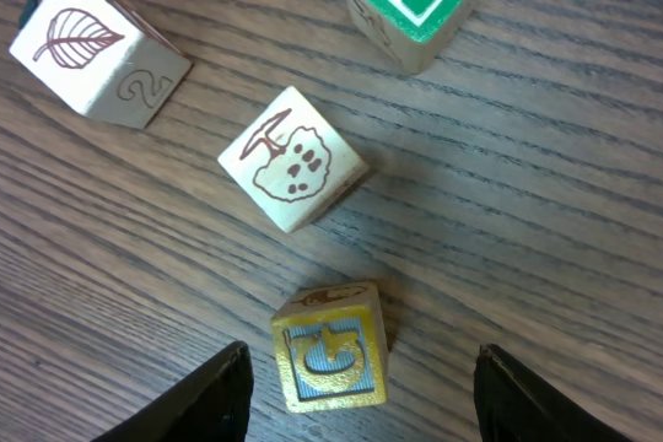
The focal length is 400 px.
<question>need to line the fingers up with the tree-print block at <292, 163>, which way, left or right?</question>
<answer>The tree-print block at <292, 163>? left.</answer>
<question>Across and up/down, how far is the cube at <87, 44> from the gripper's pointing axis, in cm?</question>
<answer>Move 7.8 cm left and 7.0 cm up.</answer>
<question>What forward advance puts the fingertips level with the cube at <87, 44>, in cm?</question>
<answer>Roughly 5.0 cm ahead of the tips.</answer>
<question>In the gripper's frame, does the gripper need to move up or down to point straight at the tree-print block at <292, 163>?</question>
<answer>You'd move up.</answer>
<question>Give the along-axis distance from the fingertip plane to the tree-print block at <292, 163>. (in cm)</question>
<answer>Around 3.4 cm to go.</answer>
